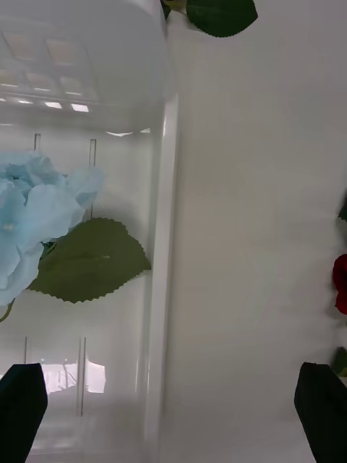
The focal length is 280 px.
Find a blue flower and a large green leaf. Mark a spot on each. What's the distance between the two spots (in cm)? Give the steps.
Blue flower: pixel (32, 203), depth ≈ 15.5 cm
Large green leaf: pixel (92, 259), depth ≈ 24.8 cm
Gap across the image ≈ 4.0 cm
Depth gap = 24.8 - 15.5 = 9.3 cm
Distance = √(gap across the image² + depth gap²) = √(4.0² + 9.3²) = 10.1 cm
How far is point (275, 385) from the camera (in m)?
0.298
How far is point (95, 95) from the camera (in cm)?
23.7
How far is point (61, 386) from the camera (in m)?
0.260
